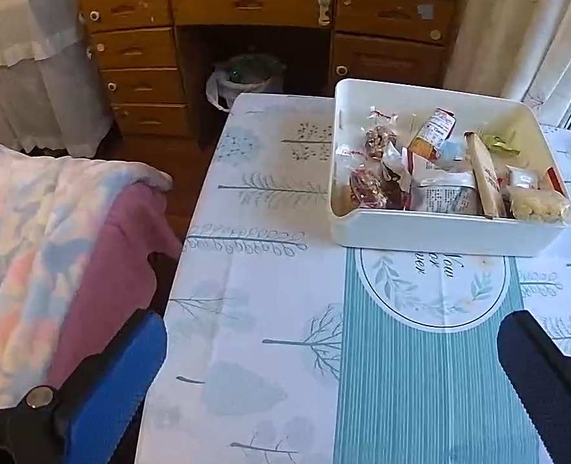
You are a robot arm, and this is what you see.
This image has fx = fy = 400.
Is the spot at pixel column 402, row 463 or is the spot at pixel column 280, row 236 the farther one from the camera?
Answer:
Farther: the spot at pixel column 280, row 236
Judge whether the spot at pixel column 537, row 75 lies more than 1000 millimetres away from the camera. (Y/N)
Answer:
N.
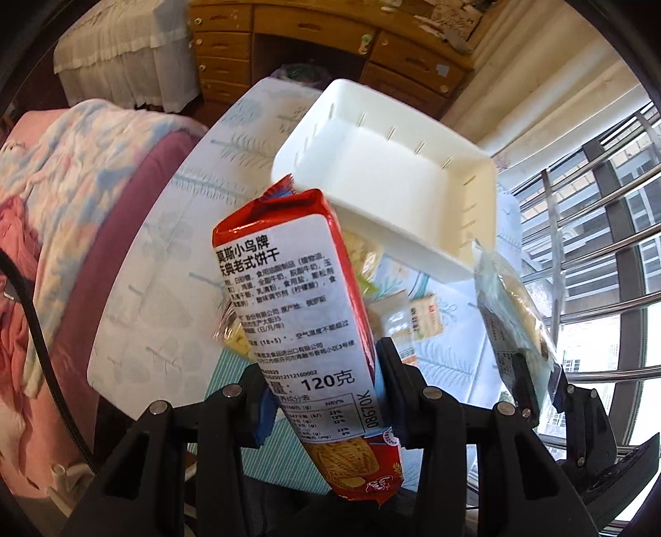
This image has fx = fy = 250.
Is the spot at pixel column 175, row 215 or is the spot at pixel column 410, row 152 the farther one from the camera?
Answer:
Farther: the spot at pixel column 410, row 152
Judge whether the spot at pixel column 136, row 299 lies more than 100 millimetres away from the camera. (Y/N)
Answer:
Y.
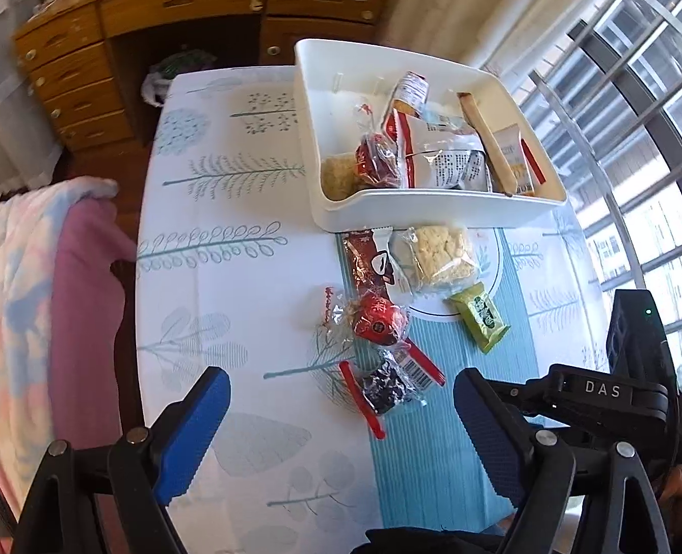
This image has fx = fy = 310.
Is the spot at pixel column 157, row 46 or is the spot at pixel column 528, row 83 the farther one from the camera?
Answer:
Farther: the spot at pixel column 157, row 46
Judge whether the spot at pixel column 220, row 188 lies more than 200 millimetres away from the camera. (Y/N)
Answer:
Y.
